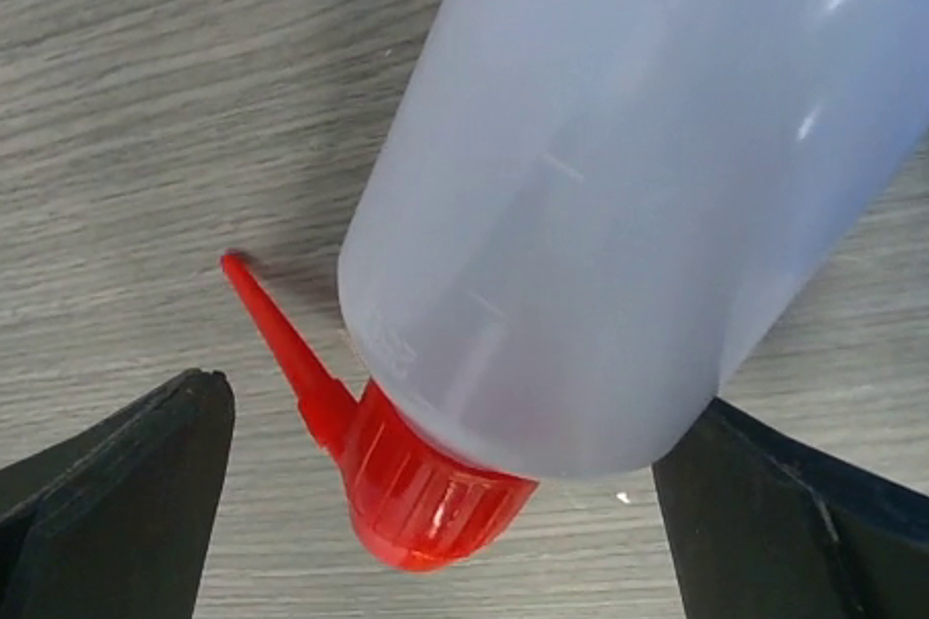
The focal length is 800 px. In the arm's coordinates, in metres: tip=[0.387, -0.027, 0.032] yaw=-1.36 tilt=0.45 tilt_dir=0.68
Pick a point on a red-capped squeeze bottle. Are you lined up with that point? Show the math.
Red-capped squeeze bottle: pixel (423, 507)
Going straight down, the gripper lands at: (437, 390)
Offset right in the image ≈ 0.004 m
Offset up in the image ≈ -0.006 m
Image right, in the arm's axes = (cos(yaw), sin(yaw)) = (cos(-1.36), sin(-1.36)) = (0.209, -0.978)
Image up, in the arm's axes = (-sin(yaw), cos(yaw)) = (0.978, 0.209)
Move = offset right × image right + offset up × image up = 0.004 × (0.209, -0.978) + (-0.006) × (0.978, 0.209) = (-0.005, -0.005) m
New position = tip + move = (0.387, -0.027) + (-0.005, -0.005) = (0.382, -0.032) m
Length of the move = √((-0.005)² + (-0.005)²) = 0.007 m
Lined up (within 0.02 m)? 0.007 < 0.02, so yes
